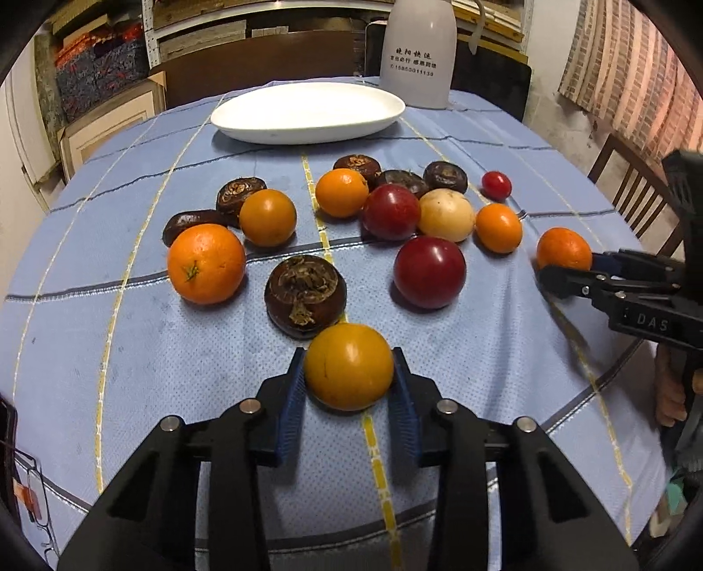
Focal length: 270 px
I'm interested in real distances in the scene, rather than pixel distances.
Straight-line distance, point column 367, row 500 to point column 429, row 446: 2.2 in.
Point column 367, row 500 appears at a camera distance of 3.5 in.
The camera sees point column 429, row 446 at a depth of 2.5 in.
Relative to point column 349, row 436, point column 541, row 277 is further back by 1.9 in.
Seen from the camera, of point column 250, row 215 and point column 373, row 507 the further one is point column 250, row 215.
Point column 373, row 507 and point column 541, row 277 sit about 6.8 in from each other.
